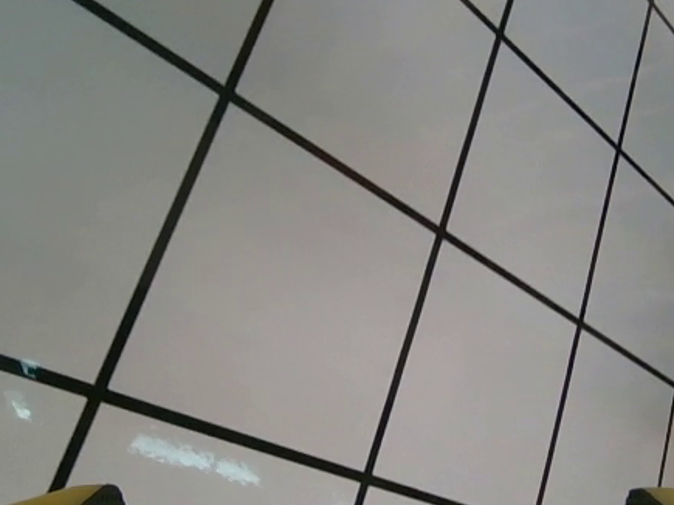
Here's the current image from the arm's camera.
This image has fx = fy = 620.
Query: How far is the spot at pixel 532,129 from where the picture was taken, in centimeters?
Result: It's 28.5 centimeters away.
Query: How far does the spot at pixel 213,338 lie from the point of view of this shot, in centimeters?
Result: Its depth is about 19.1 centimeters.
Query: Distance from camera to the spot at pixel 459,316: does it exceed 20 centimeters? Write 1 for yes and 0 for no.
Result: 1
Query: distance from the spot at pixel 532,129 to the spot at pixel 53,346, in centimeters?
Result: 22.1 centimeters or so.
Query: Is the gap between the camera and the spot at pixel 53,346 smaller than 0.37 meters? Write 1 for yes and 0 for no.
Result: 1
